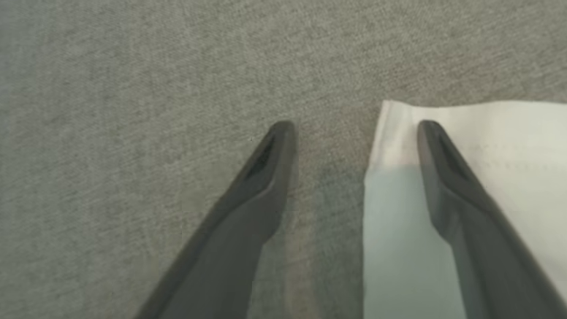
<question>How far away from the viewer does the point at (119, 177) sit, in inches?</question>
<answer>Maybe 4.5 inches.</answer>
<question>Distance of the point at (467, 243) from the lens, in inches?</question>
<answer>2.7 inches from the camera.</answer>
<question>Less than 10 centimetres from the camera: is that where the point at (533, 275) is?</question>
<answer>Yes</answer>
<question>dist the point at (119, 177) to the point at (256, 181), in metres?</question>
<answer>About 0.053 metres apart.</answer>
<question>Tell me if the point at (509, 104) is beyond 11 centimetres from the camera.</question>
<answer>No</answer>
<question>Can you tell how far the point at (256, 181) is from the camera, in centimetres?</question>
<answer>8.4 centimetres, roughly.</answer>
